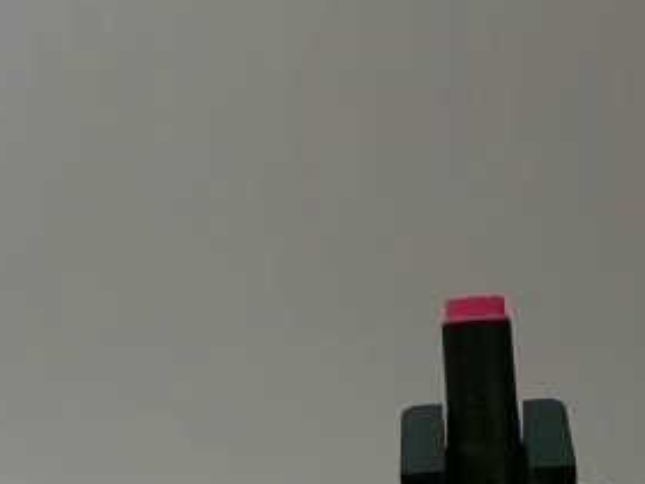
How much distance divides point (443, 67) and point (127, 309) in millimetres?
212

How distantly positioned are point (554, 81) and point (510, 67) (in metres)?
0.017

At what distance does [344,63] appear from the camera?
352 millimetres

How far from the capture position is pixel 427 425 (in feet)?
0.514

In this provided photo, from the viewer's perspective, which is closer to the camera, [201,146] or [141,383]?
[201,146]

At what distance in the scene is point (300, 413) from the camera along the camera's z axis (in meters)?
0.450

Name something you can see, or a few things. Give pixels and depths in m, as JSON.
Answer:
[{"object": "pen", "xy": [473, 383], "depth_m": 0.154}]

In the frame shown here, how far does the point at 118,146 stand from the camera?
0.417 m

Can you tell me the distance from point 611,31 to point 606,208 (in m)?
0.070

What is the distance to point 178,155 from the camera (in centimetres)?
40.6

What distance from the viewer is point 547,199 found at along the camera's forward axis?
0.343 meters

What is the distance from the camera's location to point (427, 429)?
15.6 centimetres

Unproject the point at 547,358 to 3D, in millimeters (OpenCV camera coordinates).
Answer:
(95, 49, 378)

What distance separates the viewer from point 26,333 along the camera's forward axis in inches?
19.64

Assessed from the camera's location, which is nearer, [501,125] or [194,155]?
[501,125]

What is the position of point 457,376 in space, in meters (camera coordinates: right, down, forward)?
(0.023, 0.023, 0.155)

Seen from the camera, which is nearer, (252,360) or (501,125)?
(501,125)

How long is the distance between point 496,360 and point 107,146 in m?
0.301
